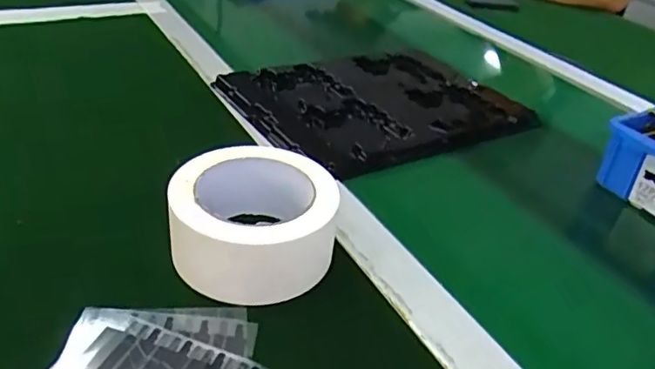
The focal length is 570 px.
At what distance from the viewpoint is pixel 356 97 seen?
644 mm

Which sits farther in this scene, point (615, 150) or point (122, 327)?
point (615, 150)

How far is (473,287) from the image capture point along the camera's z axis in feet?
1.812

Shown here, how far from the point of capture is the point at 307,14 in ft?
5.175

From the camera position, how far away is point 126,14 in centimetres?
84.2

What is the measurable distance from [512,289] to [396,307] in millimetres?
212

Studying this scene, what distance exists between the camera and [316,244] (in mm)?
379

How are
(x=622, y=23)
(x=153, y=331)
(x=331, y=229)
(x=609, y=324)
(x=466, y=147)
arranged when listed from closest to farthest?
(x=153, y=331) < (x=331, y=229) < (x=609, y=324) < (x=466, y=147) < (x=622, y=23)

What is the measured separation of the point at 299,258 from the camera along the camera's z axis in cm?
36.8

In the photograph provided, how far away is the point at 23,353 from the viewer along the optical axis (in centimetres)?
32.2

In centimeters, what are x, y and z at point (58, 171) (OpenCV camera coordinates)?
(-29.2, -1.4, 62.1)

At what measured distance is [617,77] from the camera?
106.6 cm

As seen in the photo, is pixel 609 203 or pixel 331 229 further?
pixel 609 203

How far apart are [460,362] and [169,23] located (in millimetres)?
710

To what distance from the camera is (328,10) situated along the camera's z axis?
1.621m

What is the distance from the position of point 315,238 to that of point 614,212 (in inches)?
12.89

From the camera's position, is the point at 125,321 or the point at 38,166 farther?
the point at 38,166

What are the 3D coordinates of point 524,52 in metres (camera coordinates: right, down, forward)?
(0.282, -0.189, 0.816)

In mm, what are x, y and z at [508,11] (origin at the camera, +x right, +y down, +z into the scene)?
(339, -325, 1071)

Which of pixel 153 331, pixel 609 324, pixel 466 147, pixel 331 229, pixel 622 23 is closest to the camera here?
pixel 153 331

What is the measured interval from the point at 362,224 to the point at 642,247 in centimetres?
27.4

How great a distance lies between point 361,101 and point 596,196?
25.7 cm

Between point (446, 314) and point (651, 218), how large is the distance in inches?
10.24
